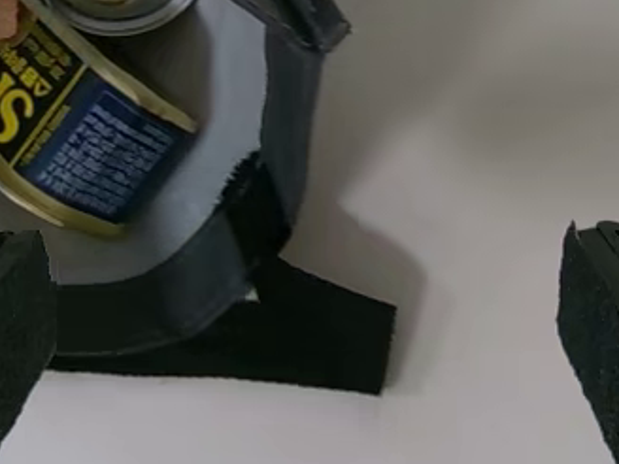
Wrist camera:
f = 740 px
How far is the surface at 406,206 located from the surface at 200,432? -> Somewhere around 3.9 inches.
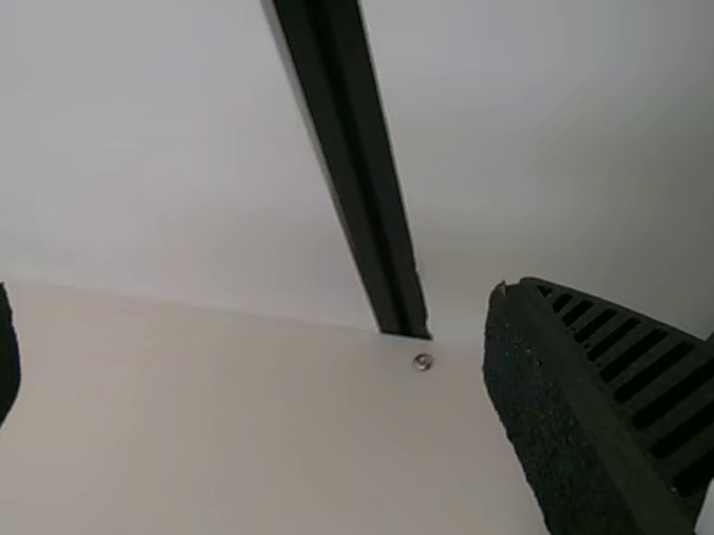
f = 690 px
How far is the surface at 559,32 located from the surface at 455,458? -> Somewhere around 11.3 inches.
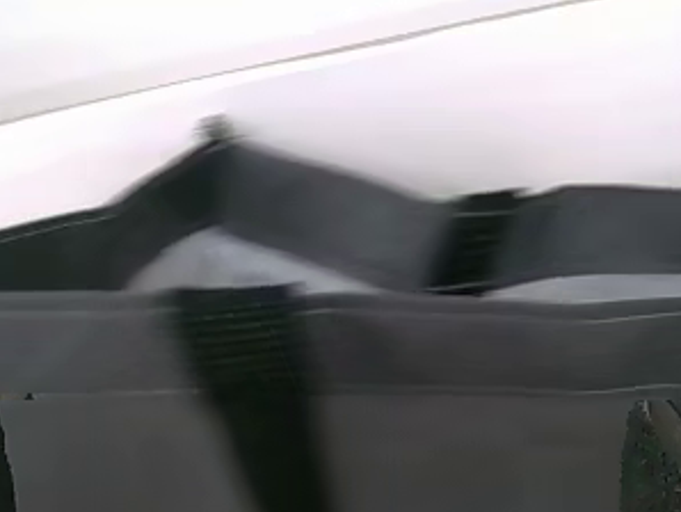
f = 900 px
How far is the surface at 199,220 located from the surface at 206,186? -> Somewhere around 0.5 inches.
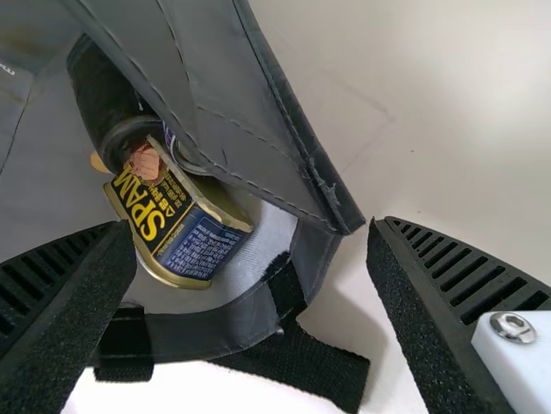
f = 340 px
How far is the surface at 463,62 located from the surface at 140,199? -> Somewhere around 7.6 inches.
